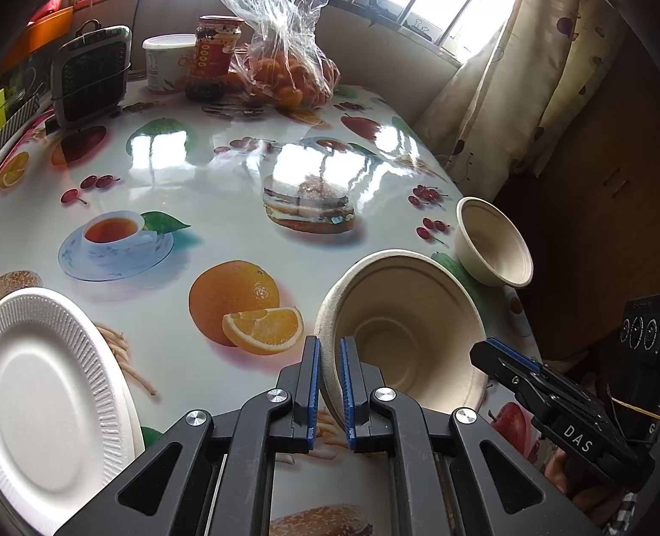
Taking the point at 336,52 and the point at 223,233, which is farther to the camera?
the point at 336,52

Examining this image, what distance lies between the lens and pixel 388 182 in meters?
0.33

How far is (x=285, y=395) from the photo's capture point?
0.08 m

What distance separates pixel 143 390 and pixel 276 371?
0.09 m

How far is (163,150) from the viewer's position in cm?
21.8

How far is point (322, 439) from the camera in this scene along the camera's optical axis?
0.14 meters

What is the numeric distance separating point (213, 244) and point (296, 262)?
0.223 feet

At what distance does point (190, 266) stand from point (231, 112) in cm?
25.2

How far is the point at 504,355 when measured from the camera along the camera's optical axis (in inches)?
5.31

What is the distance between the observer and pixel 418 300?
18.6 cm

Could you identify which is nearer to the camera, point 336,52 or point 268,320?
point 268,320

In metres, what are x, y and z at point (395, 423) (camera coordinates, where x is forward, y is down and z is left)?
(0.064, 0.045, -0.019)

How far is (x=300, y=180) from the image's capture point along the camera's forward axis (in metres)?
0.27

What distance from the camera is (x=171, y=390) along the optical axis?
124mm

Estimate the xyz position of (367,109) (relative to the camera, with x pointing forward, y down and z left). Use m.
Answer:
(0.457, -0.321, -0.075)

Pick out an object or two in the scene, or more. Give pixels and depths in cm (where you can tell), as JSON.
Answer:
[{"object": "curtain", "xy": [499, 85], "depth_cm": 37.4}, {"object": "red-lidded jar", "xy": [213, 55]}, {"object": "dark small appliance", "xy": [90, 77]}, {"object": "white tub", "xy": [167, 63]}, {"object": "beige paper bowl", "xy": [396, 324], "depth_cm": 19.2}, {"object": "table", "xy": [200, 179], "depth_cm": 21.7}]

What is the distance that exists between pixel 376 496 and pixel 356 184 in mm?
310
